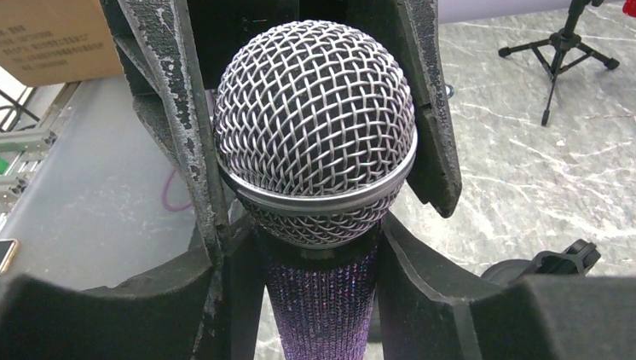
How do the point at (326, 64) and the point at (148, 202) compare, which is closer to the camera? I'd say the point at (326, 64).
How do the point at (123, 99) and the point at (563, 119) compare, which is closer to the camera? I'd say the point at (563, 119).
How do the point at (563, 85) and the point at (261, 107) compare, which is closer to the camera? I'd say the point at (261, 107).
